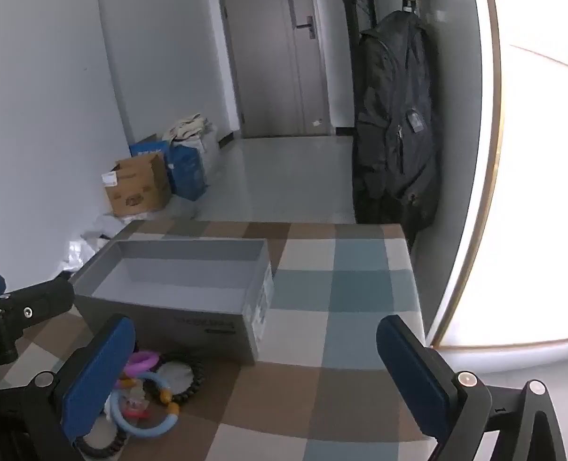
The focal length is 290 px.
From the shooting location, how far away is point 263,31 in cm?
207.5

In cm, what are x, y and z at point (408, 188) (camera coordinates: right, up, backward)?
(21.8, 7.3, -47.1)

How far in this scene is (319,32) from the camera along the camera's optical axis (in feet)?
6.537

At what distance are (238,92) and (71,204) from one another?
1.912m

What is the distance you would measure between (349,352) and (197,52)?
2343 millimetres

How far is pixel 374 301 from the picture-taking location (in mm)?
270

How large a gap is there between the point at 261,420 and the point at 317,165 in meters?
1.765

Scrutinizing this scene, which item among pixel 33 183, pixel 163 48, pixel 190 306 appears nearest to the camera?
pixel 190 306

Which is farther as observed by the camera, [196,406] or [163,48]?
[163,48]

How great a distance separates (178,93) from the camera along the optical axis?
5.696ft

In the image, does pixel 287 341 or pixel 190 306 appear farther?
pixel 190 306

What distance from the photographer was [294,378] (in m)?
0.209

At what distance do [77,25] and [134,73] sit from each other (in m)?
0.491

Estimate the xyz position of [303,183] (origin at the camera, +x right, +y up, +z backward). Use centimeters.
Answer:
(11.4, 26.6, -161.9)

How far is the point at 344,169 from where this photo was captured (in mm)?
1752

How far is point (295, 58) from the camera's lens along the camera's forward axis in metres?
2.167

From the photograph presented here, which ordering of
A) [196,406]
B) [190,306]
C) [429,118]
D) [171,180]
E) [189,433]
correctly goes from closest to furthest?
[189,433] < [196,406] < [190,306] < [429,118] < [171,180]

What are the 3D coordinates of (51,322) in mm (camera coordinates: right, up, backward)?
(-283, -115, -259)

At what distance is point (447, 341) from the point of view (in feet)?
1.638

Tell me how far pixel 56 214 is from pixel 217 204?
81.2 centimetres

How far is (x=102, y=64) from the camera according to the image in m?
1.033

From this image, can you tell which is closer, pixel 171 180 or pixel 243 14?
pixel 171 180

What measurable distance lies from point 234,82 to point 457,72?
2.437 m
